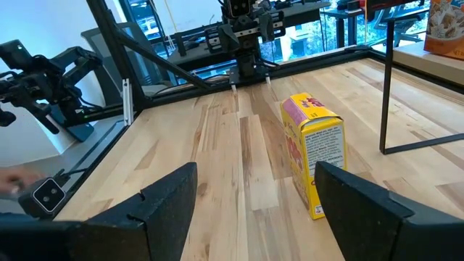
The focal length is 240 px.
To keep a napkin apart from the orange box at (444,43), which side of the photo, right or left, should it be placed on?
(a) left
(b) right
a
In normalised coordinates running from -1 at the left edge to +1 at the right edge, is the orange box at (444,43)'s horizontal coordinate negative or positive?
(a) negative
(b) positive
b
